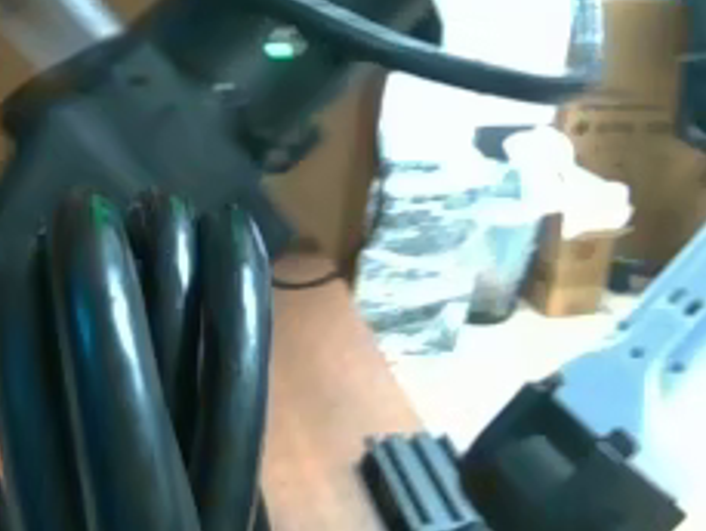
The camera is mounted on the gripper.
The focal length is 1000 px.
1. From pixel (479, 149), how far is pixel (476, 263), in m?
Estimated: 0.292 metres.
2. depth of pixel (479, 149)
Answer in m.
Looks like 2.592 metres.
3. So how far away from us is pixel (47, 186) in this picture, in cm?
Around 19.6 centimetres.
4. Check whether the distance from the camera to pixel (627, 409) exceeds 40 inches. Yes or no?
No
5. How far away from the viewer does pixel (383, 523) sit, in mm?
I'd estimate 645 millimetres.
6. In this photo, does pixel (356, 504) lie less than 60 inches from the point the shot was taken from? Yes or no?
Yes
